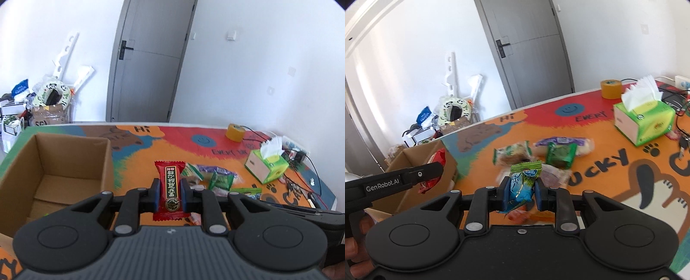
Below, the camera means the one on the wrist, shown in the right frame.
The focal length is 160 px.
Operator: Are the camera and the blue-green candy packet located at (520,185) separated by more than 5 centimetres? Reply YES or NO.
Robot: YES
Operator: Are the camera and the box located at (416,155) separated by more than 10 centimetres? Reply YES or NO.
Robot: YES
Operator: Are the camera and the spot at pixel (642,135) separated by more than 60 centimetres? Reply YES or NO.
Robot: NO
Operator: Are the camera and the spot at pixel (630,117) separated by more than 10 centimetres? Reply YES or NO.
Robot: YES
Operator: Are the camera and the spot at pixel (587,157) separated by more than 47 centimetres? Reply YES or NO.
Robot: NO
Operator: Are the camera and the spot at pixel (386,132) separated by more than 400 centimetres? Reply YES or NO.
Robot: NO
